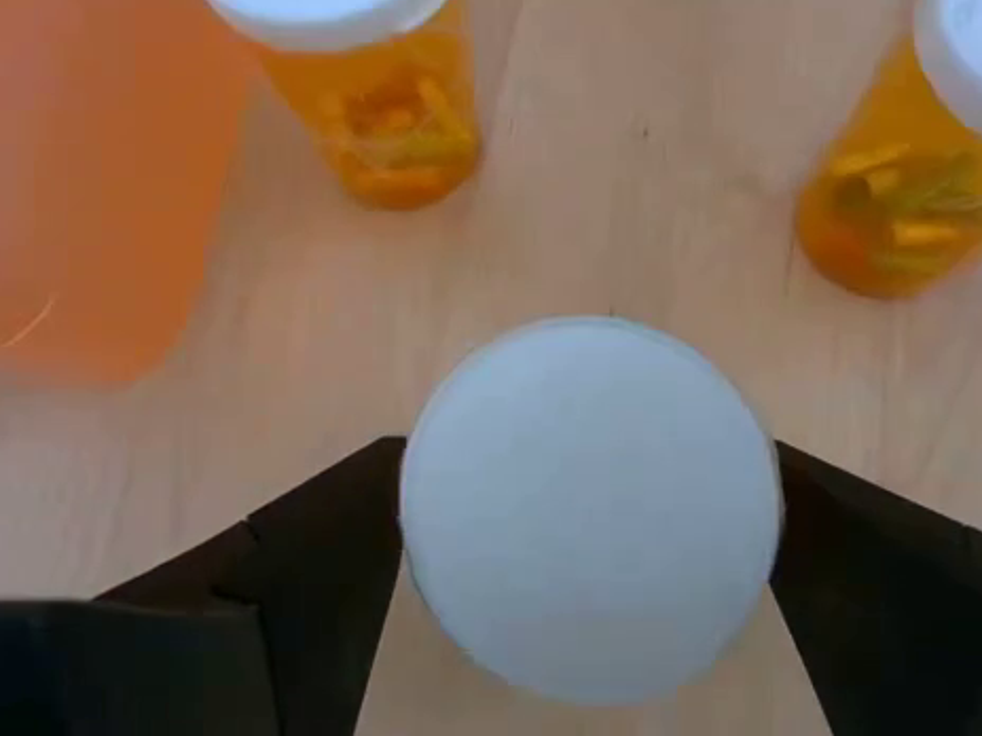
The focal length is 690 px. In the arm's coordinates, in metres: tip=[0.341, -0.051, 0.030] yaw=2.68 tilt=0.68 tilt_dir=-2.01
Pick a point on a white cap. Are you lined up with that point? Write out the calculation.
White cap: at (445, 502)
Where the gripper would land, going straight down: (577, 481)
Gap right in the picture ≈ -0.017 m
Gap up in the picture ≈ -0.008 m
Picture right, in the arm's axes = (cos(yaw), sin(yaw)) = (cos(2.68), sin(2.68)) = (-0.895, 0.445)
Picture up, in the arm's axes = (-sin(yaw), cos(yaw)) = (-0.445, -0.895)
Move = gap right · picture right + gap up · picture up = -0.017 · (-0.895, 0.445) + (-0.008) · (-0.445, -0.895) = (0.019, 0.000) m
New position = tip + move = (0.341, -0.051) + (0.019, 0.000) = (0.360, -0.051) m
Distance to move = √(0.019² + 0.000²) = 0.019 m
Lined up (within 0.02 m)? 0.019 < 0.02, so yes
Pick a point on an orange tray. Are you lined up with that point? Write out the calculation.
Orange tray: at (3, 166)
Where the gripper would land, going straight down: (577, 481)
Gap right in the picture ≈ -0.140 m
Gap up in the picture ≈ 0.086 m
Picture right, in the arm's axes = (cos(yaw), sin(yaw)) = (cos(2.68), sin(2.68)) = (-0.895, 0.445)
Picture up, in the arm's axes = (-sin(yaw), cos(yaw)) = (-0.445, -0.895)
Move = gap right · picture right + gap up · picture up = -0.140 · (-0.895, 0.445) + 0.086 · (-0.445, -0.895) = (0.087, -0.139) m
New position = tip + move = (0.341, -0.051) + (0.087, -0.139) = (0.428, -0.190) m
Distance to move = √(0.087² + (-0.139)²) = 0.164 m
Lined up (within 0.02 m)? 0.164 ≥ 0.02, so no
